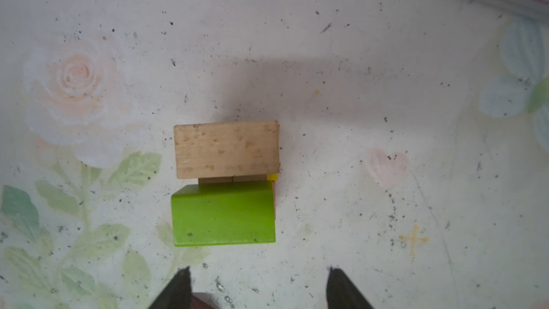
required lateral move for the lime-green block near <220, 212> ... Left
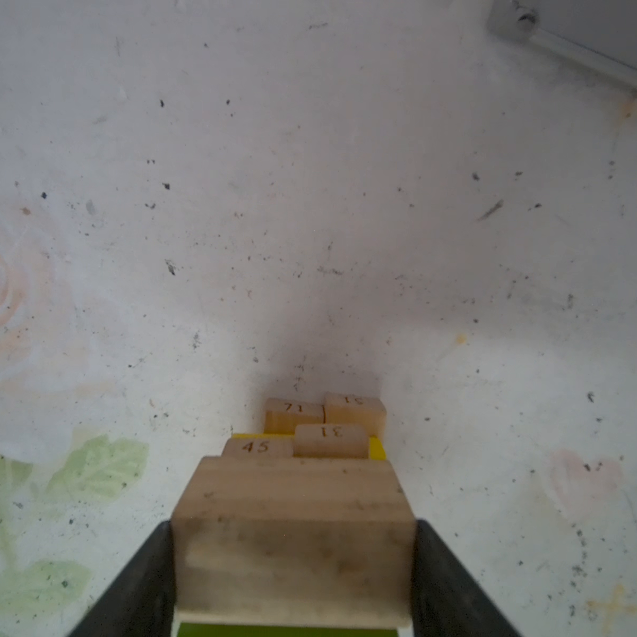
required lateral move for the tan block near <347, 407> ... Right
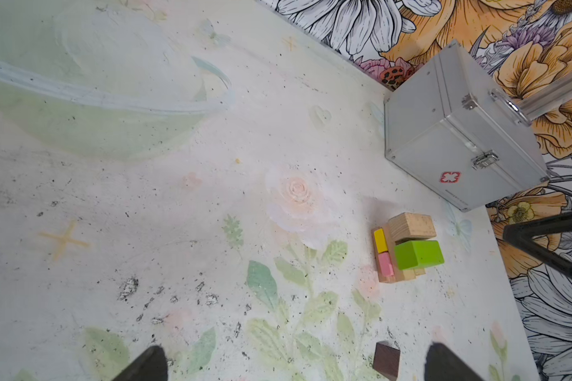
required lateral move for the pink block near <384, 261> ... Right
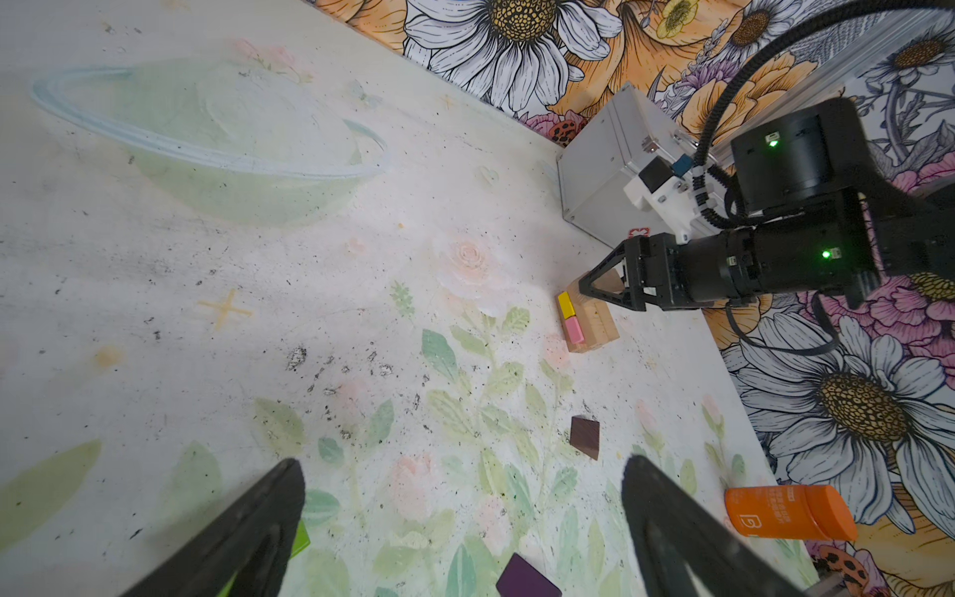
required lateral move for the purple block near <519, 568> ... Right
